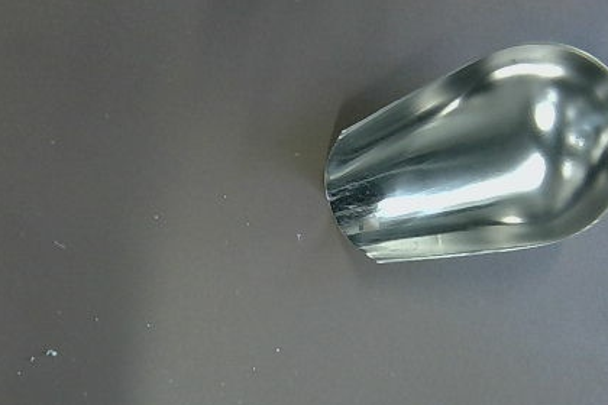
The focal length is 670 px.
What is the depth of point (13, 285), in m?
0.35
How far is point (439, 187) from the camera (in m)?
0.34
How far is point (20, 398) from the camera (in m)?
0.35
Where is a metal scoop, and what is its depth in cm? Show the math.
Location: (505, 155)
Edges: (510, 48), (583, 229)
Span in pixels = √((583 − 510)² + (229 − 48)²) = 195 px
Real span ≈ 9.6 cm
Depth = focal length × real span / span in pixels = 670 × 9.6 / 195 = 33.0 cm
